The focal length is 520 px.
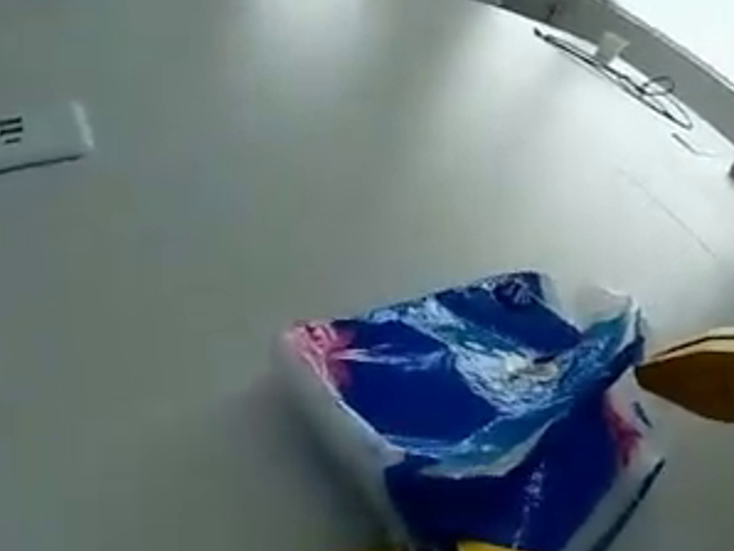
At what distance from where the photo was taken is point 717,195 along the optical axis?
0.59 metres

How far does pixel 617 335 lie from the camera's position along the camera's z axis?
0.16 metres

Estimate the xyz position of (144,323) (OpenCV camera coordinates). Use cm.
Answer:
(-7.3, 1.4, 15.9)

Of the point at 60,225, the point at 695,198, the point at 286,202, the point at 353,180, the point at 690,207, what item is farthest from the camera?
the point at 695,198

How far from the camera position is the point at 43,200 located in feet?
0.60

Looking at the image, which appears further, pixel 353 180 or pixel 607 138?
pixel 607 138

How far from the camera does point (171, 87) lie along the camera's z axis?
282 millimetres

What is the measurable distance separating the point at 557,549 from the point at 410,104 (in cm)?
32.8

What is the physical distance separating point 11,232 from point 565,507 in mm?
213

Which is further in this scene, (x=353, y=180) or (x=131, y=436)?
(x=353, y=180)

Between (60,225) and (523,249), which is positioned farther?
(523,249)

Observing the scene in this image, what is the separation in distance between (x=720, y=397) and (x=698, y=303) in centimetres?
19.9

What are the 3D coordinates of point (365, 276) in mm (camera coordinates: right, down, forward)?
(-1, 0, 212)

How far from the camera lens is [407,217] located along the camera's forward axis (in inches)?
10.07

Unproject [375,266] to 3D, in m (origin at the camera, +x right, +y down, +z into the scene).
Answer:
(0.004, -0.004, 0.219)

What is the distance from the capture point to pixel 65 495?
11.0 cm

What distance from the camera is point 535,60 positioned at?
0.73 metres

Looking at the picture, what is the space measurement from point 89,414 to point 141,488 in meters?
0.03

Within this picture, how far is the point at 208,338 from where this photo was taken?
0.537ft

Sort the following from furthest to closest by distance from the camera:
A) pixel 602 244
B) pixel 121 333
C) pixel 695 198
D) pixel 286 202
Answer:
pixel 695 198
pixel 602 244
pixel 286 202
pixel 121 333

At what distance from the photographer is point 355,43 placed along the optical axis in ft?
1.49

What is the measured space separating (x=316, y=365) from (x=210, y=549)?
56 millimetres

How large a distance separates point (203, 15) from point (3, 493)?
0.41 meters
